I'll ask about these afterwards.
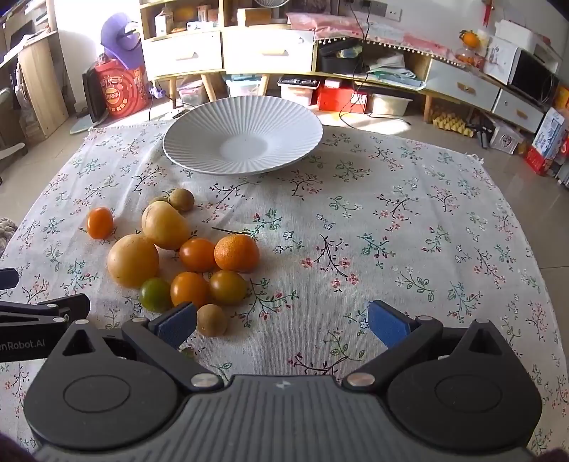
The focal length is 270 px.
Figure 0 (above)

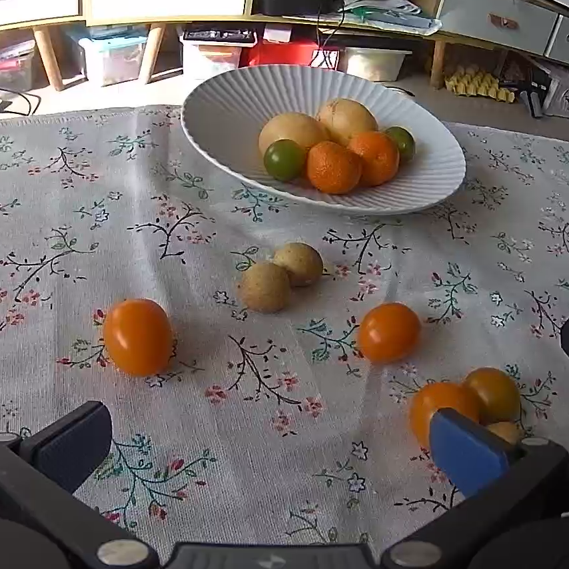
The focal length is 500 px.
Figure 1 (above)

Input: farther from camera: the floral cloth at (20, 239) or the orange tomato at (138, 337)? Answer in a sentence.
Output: The farther one is the floral cloth.
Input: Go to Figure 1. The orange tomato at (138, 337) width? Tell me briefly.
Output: Roughly 32 mm.
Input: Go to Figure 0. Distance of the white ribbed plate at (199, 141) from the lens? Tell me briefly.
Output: 332 mm from the camera.
